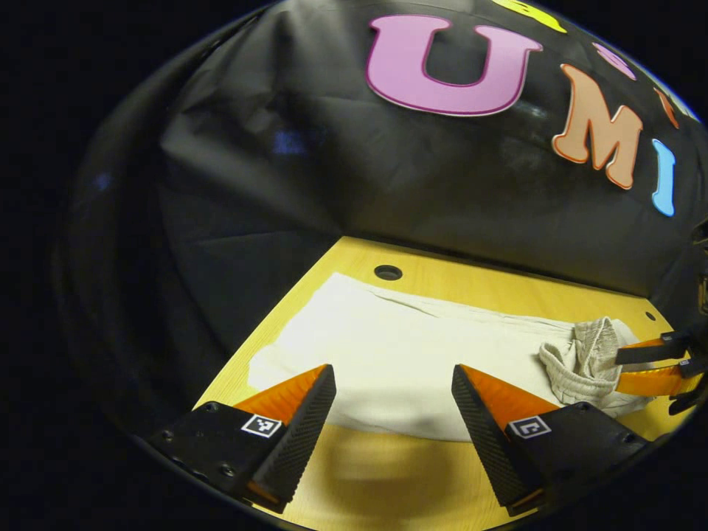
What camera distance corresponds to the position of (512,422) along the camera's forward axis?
56mm

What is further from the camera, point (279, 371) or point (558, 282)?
point (558, 282)

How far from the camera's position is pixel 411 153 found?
1.328 feet

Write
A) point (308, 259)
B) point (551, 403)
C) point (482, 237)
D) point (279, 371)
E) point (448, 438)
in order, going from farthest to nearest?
point (308, 259) → point (482, 237) → point (279, 371) → point (448, 438) → point (551, 403)

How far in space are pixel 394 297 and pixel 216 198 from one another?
0.46m

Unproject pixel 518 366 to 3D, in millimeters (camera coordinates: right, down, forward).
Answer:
(209, 155, 228)

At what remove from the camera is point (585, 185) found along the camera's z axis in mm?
280

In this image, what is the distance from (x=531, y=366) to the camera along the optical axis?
0.22m

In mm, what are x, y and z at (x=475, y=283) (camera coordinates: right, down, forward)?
(243, 42, 429)

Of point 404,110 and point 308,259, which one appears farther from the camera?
point 308,259

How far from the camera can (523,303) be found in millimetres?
363

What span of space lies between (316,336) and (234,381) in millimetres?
138

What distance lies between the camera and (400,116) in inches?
14.16

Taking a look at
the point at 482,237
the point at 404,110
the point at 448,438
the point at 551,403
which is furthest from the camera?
the point at 482,237

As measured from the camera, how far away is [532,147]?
0.964 ft

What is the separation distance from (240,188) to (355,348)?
45.1 cm

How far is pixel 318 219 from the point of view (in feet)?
1.88

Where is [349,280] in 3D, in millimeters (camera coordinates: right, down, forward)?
(-9, 31, 426)

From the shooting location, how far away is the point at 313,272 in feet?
1.53

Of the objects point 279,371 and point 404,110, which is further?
point 404,110

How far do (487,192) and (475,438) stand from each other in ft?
1.53

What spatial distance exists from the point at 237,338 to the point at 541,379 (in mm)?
684

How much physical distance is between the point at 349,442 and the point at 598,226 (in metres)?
0.66
